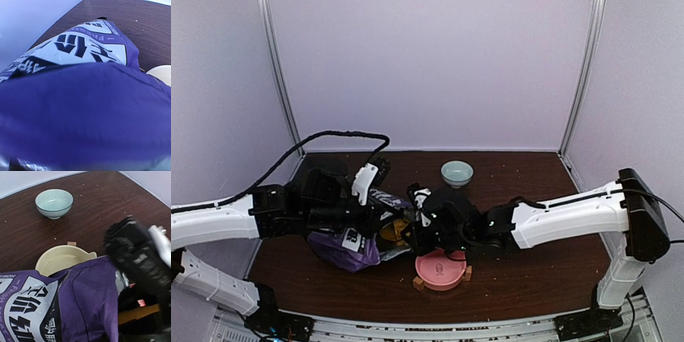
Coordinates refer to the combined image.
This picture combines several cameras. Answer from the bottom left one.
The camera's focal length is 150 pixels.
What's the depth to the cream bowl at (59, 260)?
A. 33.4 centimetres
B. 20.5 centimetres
A.
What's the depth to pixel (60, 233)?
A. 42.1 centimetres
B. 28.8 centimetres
A.
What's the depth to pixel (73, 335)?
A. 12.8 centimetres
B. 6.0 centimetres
A.
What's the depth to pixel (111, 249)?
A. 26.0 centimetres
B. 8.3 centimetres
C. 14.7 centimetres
B.
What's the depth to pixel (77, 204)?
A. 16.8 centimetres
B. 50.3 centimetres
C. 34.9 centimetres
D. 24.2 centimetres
B.
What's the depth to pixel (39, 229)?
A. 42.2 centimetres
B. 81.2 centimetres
A.
